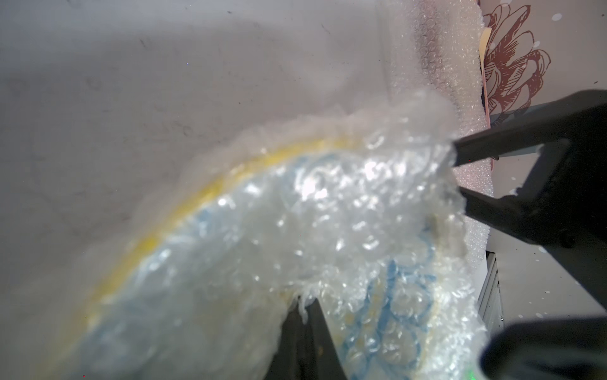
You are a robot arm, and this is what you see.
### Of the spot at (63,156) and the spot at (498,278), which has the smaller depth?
The spot at (63,156)

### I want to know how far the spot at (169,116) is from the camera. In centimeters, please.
8.5 centimeters

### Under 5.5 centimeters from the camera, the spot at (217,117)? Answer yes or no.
No

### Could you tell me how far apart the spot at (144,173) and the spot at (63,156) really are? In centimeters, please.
2.1 centimeters

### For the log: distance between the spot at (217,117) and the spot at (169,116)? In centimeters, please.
1.9 centimeters

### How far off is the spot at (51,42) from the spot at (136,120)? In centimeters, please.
2.8 centimeters

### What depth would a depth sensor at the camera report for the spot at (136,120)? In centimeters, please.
7.9 centimeters

